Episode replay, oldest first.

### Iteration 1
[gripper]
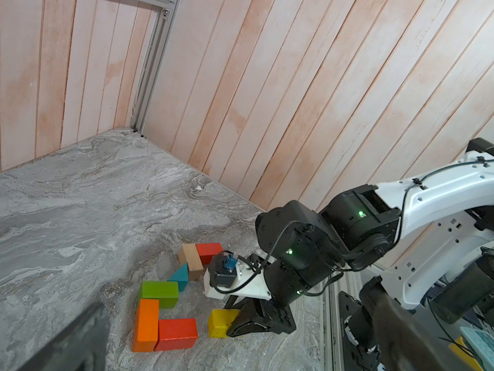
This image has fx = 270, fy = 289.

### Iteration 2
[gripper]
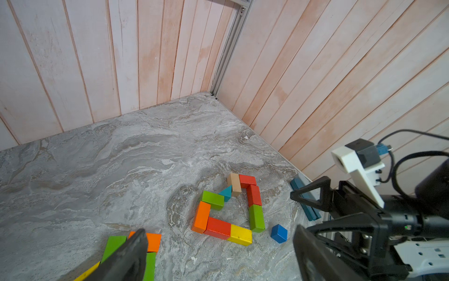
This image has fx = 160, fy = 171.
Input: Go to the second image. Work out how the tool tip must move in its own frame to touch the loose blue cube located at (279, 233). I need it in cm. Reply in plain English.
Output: 15.8 centimeters to the right, 30.3 centimeters down and 21.2 centimeters forward.
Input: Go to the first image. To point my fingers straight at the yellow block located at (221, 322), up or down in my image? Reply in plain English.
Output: The answer is down.
